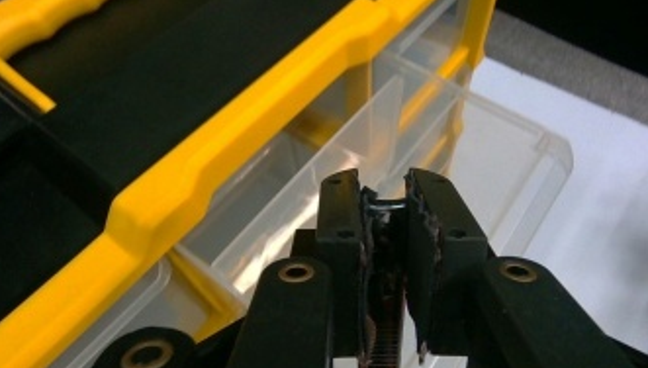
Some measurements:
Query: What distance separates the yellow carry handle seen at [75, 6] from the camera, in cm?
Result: 20.8 cm
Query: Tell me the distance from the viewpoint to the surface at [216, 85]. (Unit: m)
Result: 0.156 m
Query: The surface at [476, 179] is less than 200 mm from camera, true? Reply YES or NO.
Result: NO
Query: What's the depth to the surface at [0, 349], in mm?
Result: 115 mm
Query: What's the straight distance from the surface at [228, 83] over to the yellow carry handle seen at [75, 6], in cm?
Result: 10.9 cm
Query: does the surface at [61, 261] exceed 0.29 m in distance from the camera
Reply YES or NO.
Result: NO
